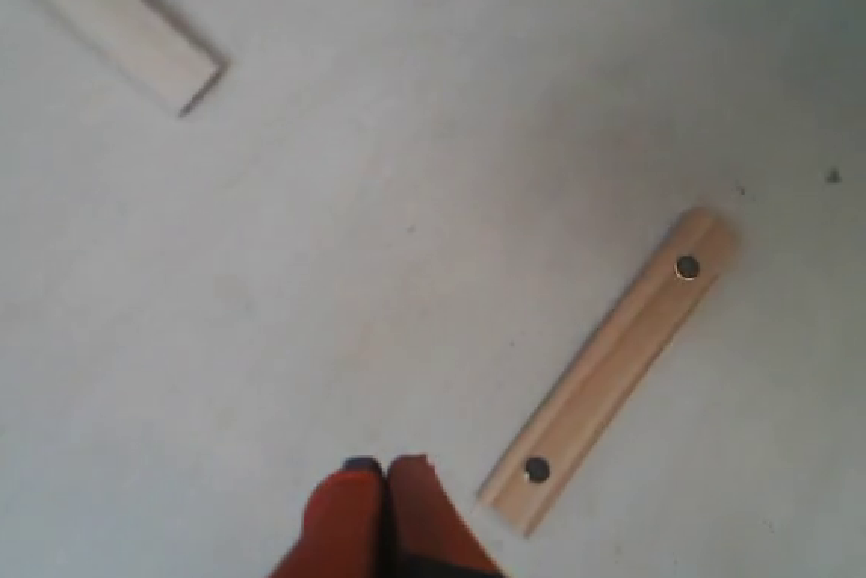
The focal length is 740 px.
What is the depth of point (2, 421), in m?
0.217
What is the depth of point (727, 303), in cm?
23.5
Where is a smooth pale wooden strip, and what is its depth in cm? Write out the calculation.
Position in the image: (605, 372)
Opposite edges: (502, 514), (720, 218)
Span in the image = sqrt((720 - 502)^2 + (514 - 218)^2) = 368 px
Physical span: about 11.6 cm
Distance = focal length * physical span / span in the image = 740 * 11.6 / 368 = 23.3 cm
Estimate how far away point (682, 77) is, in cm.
24.6
